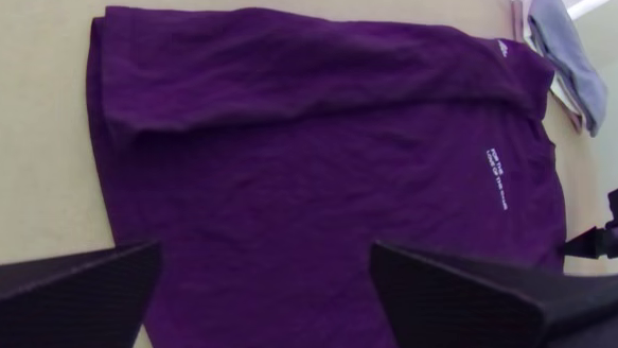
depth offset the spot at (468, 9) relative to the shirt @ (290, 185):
222 millimetres
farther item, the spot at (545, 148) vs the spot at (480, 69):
the spot at (545, 148)
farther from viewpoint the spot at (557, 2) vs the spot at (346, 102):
the spot at (557, 2)
